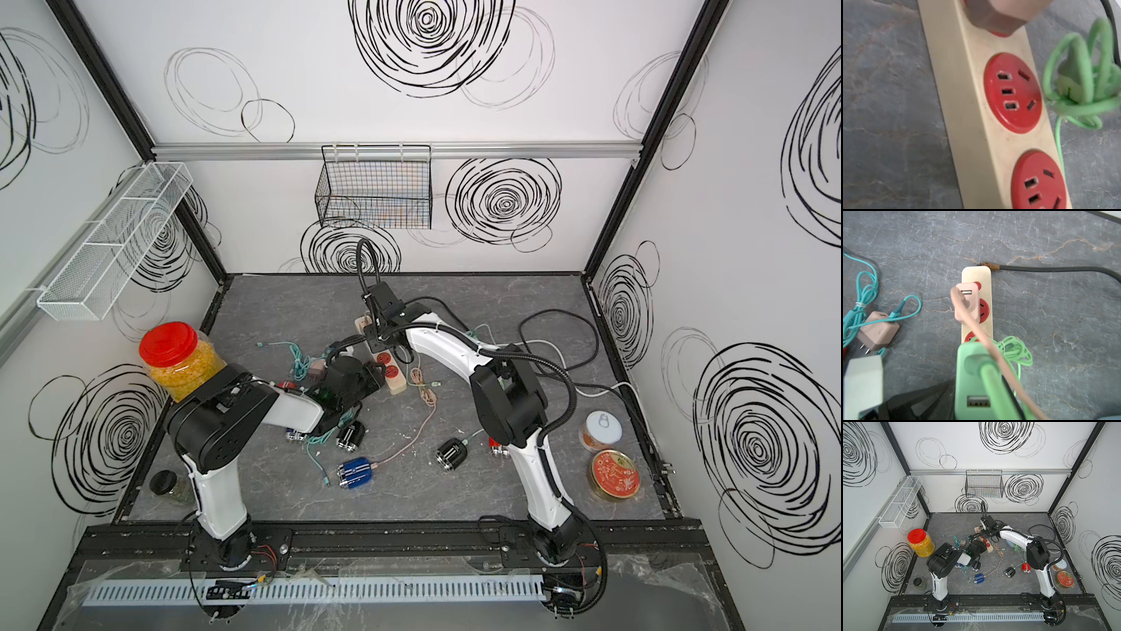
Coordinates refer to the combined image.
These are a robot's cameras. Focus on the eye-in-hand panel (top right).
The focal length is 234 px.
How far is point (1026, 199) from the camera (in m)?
0.098
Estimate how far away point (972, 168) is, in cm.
10.3
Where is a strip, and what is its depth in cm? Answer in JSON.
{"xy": [990, 139], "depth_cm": 9.5}
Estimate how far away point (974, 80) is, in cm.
9.7
